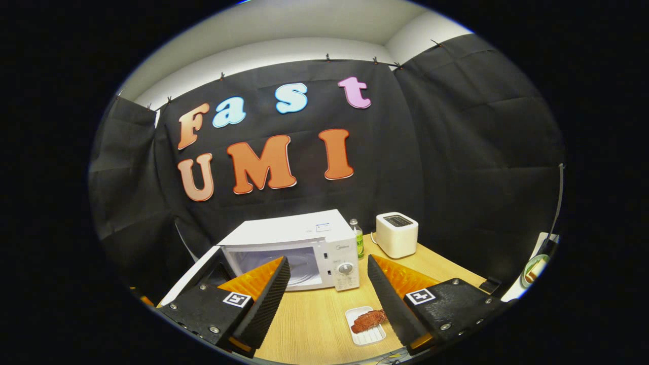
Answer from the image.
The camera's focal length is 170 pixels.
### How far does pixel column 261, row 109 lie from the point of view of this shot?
It's roughly 31.8 in from the lens.

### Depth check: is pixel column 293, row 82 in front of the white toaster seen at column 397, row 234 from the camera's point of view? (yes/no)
No

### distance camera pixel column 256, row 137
32.2 in from the camera.

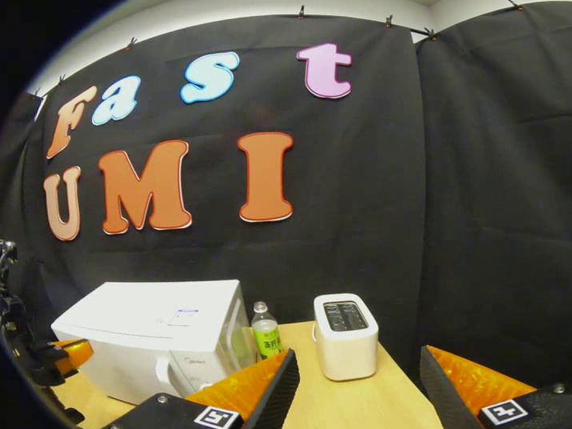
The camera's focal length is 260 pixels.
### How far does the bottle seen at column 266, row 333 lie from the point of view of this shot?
It's roughly 20.5 in from the lens.

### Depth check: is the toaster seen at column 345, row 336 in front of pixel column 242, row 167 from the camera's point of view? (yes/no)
Yes

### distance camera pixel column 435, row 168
32.2 in from the camera.

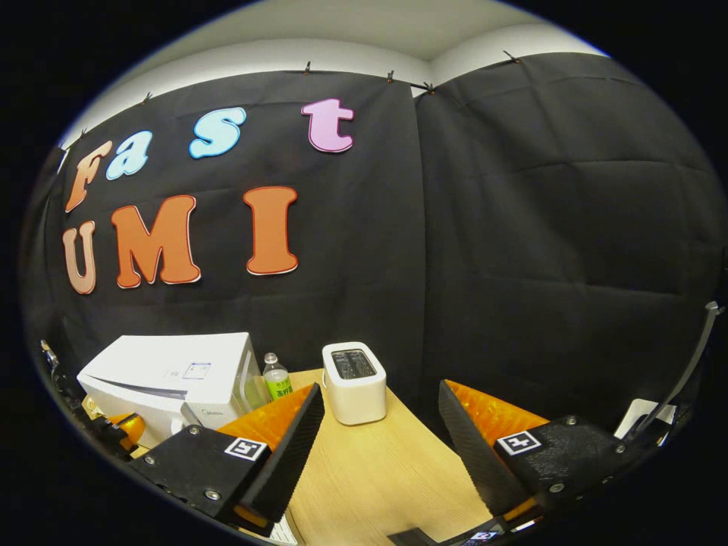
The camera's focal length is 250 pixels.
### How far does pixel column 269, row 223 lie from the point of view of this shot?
It's roughly 29.0 in from the lens.

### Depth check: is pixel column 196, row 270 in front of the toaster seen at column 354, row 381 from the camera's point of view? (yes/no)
No

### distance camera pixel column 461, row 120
28.5 in from the camera.

